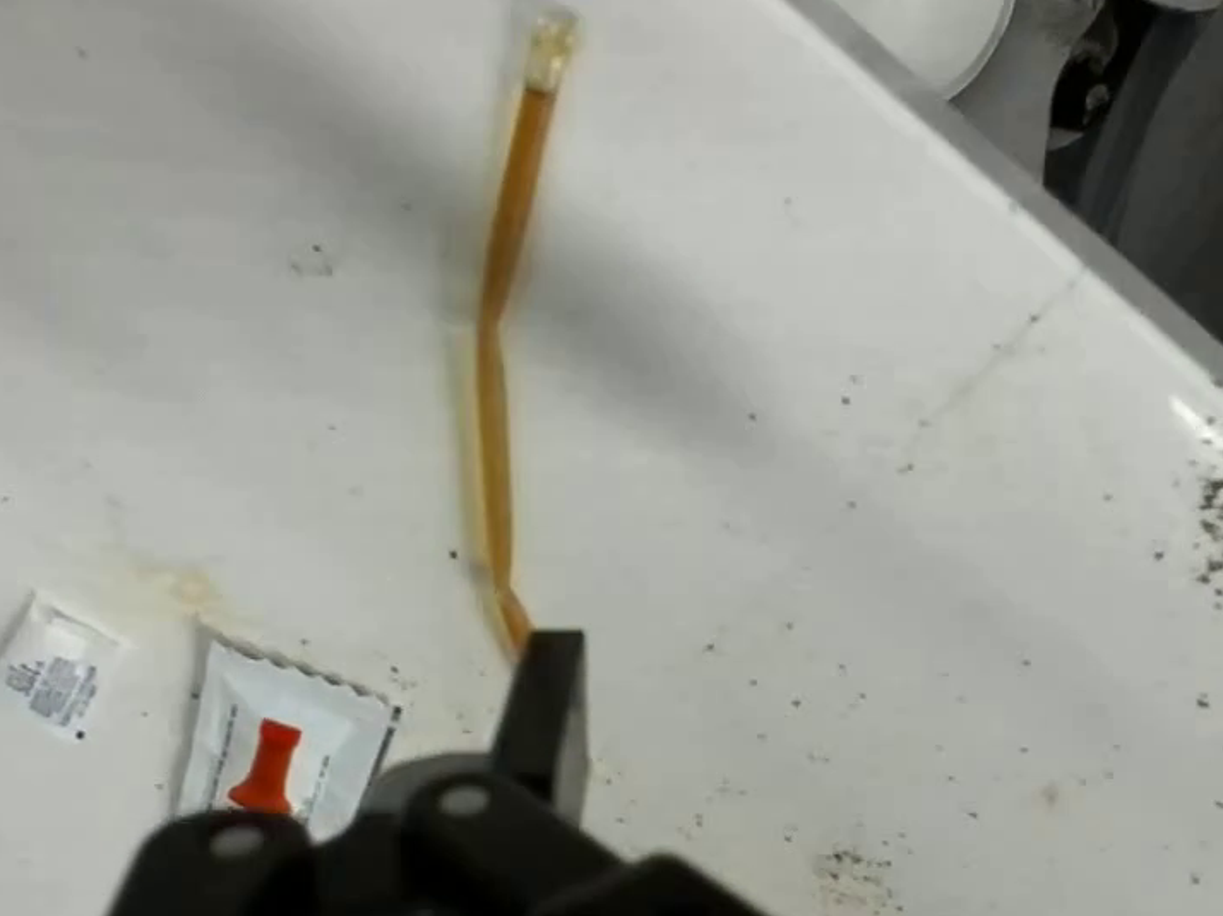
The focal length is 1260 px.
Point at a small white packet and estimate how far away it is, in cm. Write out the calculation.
Pixel: (290, 738)
Opposite edges: (196, 724), (380, 763)
Size in pixels = sqrt((380 - 196)**2 + (763 - 724)**2) = 188 px
Real size ~ 4.3 cm
Depth = focal length * real size / size in pixels = 1260 * 4.3 / 188 = 28.8 cm
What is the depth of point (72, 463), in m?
0.259
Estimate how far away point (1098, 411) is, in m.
0.225
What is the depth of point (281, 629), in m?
0.274
